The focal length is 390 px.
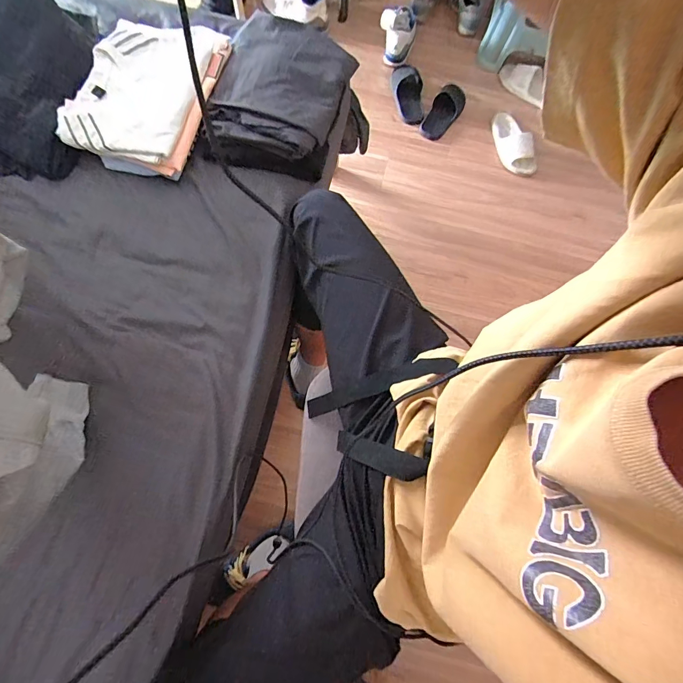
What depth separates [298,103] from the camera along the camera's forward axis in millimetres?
785

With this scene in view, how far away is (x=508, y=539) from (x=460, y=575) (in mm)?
77

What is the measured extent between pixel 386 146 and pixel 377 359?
1.064 m

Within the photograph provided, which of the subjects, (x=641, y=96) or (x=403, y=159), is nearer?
(x=641, y=96)

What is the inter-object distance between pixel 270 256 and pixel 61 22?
66.7 cm

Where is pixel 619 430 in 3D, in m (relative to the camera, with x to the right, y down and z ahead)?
(0.120, 0.038, 0.170)

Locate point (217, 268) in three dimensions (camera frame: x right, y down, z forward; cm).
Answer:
(-24.0, -14.1, 76.0)

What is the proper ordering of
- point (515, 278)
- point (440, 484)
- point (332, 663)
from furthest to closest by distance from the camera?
point (515, 278)
point (332, 663)
point (440, 484)

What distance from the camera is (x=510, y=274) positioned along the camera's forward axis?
1.310 meters

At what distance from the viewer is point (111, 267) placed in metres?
0.759

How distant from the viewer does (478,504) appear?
28.7cm

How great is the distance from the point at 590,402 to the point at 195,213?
0.764 meters

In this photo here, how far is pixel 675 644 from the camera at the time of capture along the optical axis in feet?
0.563

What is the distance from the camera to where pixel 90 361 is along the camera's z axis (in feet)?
2.283

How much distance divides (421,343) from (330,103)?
574 millimetres

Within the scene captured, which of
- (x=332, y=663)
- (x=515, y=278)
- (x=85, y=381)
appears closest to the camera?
(x=332, y=663)

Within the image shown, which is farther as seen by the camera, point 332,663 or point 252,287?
point 252,287

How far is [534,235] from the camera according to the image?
4.339 feet

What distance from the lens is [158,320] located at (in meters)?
0.726

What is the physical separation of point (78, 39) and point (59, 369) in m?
0.694

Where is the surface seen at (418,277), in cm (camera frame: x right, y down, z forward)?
(25.3, -21.3, 129.2)

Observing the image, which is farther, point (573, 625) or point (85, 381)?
point (85, 381)

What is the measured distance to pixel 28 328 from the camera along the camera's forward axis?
701mm
